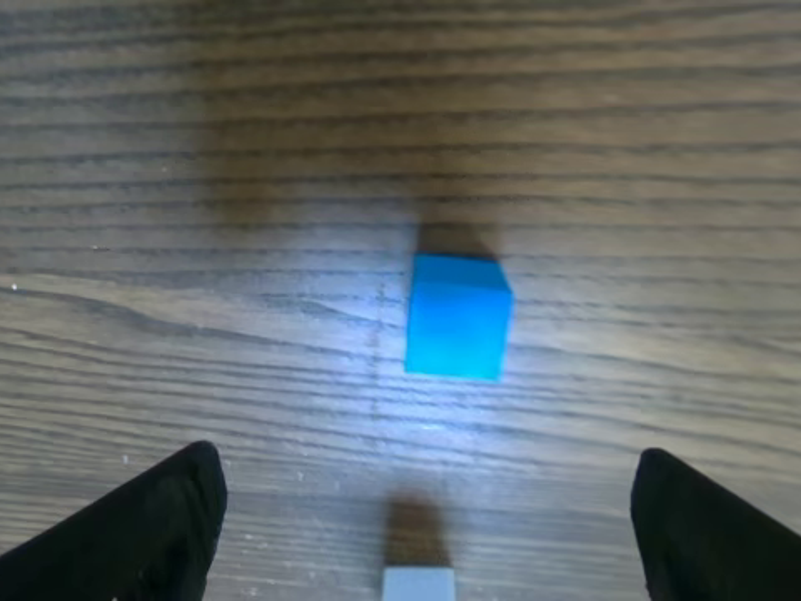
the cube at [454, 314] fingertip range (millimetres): 51
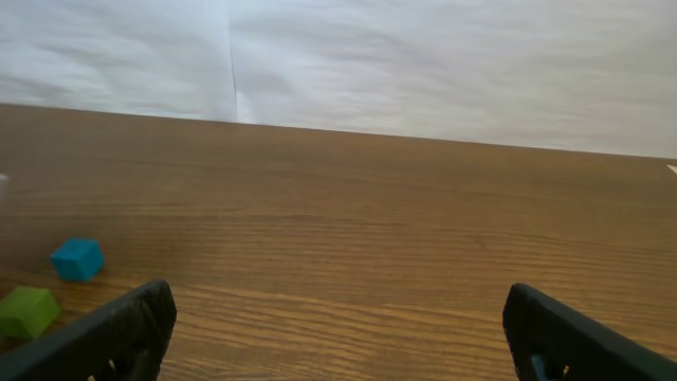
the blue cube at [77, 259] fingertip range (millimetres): 309
